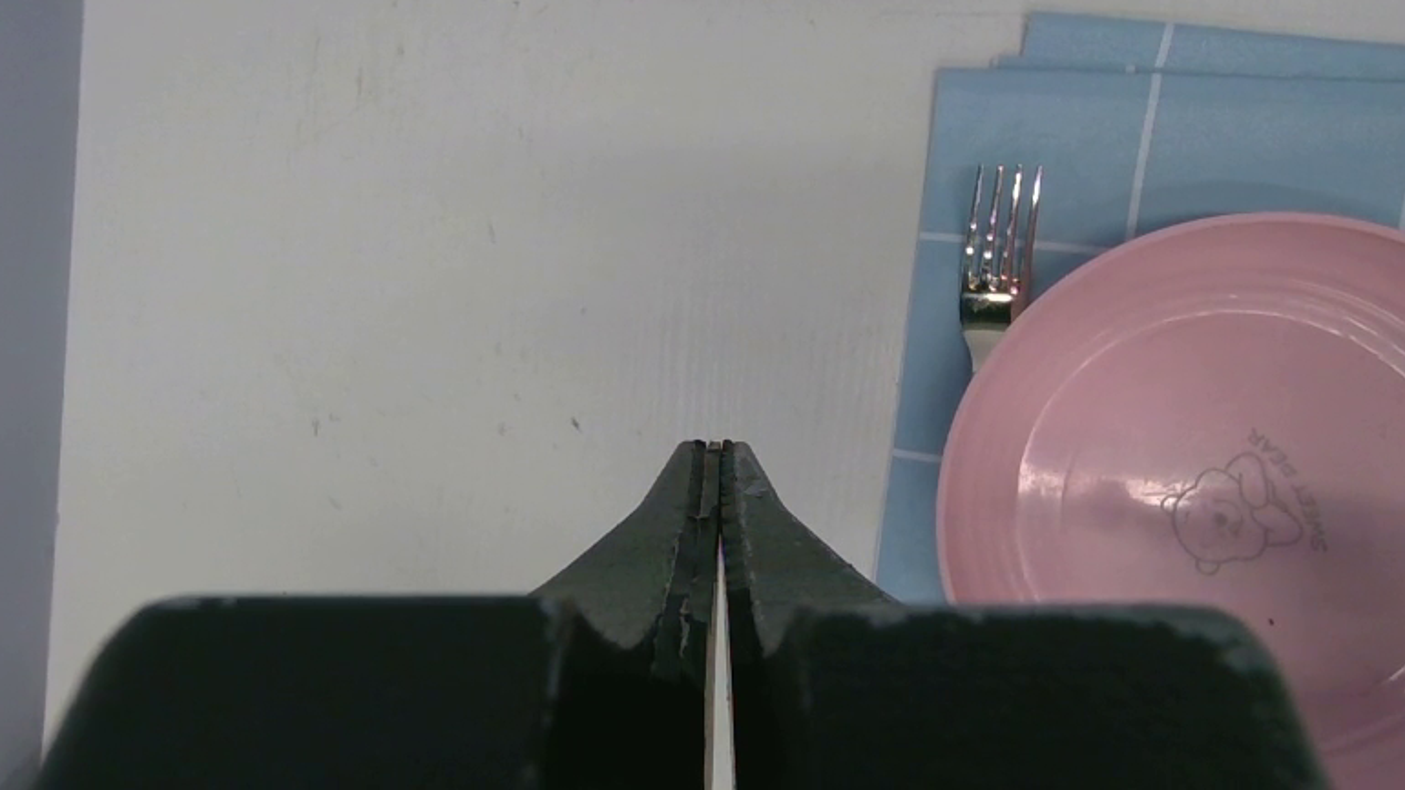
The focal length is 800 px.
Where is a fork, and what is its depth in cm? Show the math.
Position in the image: (1000, 239)
Edges: (961, 264), (1030, 271)
Apparent size = sqrt((1030 - 961)^2 + (271 - 264)^2) = 69 px
Actual size ≈ 2.4 cm
Depth = focal length * actual size / apparent size = 800 * 2.4 / 69 = 27.8 cm
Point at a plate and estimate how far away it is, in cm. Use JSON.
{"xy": [1221, 435], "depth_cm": 26.5}
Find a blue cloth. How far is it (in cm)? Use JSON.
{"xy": [1252, 121], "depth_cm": 26.4}
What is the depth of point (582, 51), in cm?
33.2
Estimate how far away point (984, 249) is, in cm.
28.9
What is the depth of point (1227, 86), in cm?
26.5
